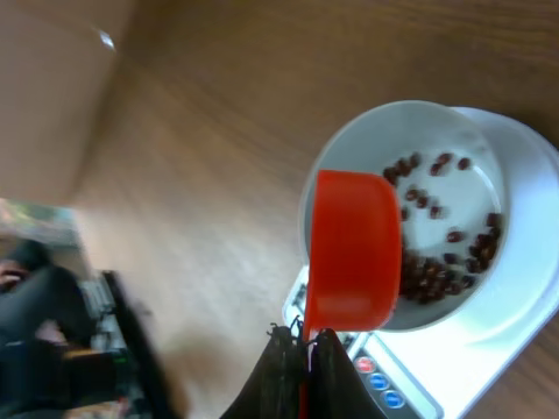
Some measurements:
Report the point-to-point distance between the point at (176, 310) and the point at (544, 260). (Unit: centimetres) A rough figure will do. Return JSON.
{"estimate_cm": 43}

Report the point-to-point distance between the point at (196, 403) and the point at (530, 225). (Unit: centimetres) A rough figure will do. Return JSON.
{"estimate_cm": 40}

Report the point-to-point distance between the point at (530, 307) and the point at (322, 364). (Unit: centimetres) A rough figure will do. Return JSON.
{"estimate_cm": 16}

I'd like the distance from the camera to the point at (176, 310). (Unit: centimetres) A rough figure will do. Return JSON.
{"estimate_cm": 50}

